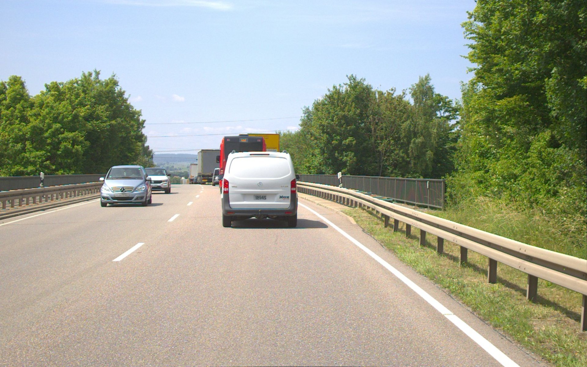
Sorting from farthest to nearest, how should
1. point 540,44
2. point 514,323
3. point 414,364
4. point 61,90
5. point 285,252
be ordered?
point 61,90
point 540,44
point 285,252
point 514,323
point 414,364

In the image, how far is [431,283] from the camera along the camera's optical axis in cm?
1373

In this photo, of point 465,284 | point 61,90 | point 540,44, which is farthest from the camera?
point 61,90

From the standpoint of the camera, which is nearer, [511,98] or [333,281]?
[333,281]

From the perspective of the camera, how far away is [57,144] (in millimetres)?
72386

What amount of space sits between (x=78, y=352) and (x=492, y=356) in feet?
10.9

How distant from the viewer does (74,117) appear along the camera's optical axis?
74211mm

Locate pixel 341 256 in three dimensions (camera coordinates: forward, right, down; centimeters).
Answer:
(1789, 85, 130)

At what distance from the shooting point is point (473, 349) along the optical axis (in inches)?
350

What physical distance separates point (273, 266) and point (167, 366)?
26.8 feet

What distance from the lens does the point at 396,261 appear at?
55.5 feet

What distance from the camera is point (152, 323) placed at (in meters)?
10.1

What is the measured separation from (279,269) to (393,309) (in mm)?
4406

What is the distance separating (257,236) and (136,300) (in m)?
10.7

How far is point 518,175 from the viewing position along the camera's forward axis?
89.4 ft

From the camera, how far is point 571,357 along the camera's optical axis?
828 centimetres

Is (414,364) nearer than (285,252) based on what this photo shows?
Yes

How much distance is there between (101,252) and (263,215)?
752 cm

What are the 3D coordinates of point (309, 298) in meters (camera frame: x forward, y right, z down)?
(12.07, 0.21, 1.35)

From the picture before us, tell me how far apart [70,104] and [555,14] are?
61.3 metres

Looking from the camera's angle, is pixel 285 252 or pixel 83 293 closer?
pixel 83 293

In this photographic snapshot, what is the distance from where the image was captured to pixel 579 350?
8528mm

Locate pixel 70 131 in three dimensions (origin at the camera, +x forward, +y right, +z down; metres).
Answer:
(76.34, -16.09, -3.49)
